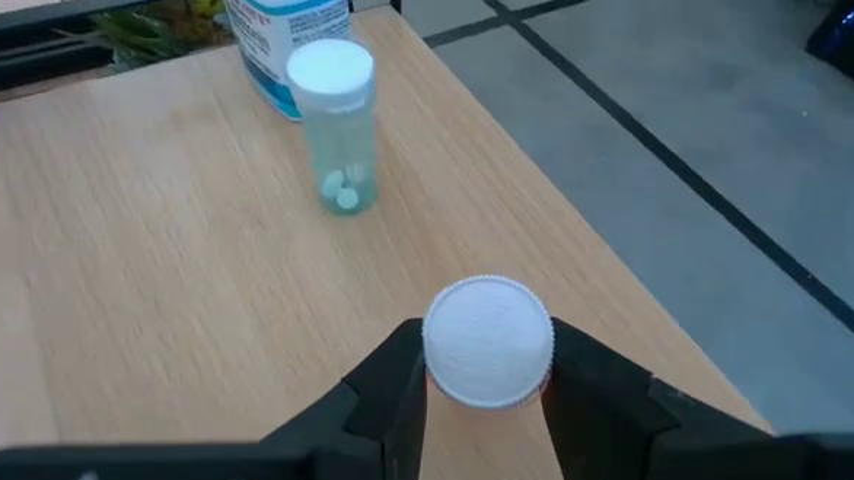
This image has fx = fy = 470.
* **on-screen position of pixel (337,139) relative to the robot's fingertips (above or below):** above
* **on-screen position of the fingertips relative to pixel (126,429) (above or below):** above
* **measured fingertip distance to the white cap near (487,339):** 2 centimetres
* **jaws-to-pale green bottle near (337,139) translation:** left by 5 centimetres / up by 4 centimetres / forward by 6 centimetres
